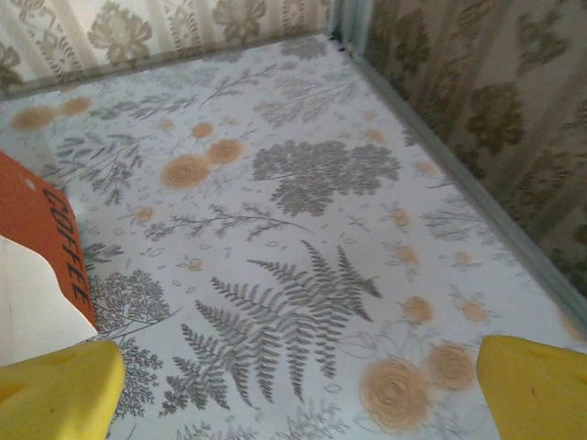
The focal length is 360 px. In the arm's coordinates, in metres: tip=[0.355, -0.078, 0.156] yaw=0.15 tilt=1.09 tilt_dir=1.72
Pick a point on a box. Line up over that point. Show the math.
Box: pixel (37, 230)
Spot straight below the gripper: (301, 428)
Gap right in the picture: about -0.157 m
Gap up in the picture: about 0.100 m
Picture right, in the arm's axes = (cos(yaw), sin(yaw)) = (cos(0.15), sin(0.15)) = (0.989, 0.149)
Picture up, in the arm's axes = (-sin(yaw), cos(yaw)) = (-0.149, 0.989)
Move = gap right * picture right + gap up * picture up = -0.157 * (0.989, 0.149) + 0.100 * (-0.149, 0.989) = (-0.170, 0.076) m
Target = tip + move = (0.355, -0.078) + (-0.170, 0.076) = (0.185, -0.002) m
Distance to move = sqrt((-0.170)^2 + 0.076^2) = 0.186 m
Lined up before the move (within 0.02 m)? 0.186 >= 0.02, so no
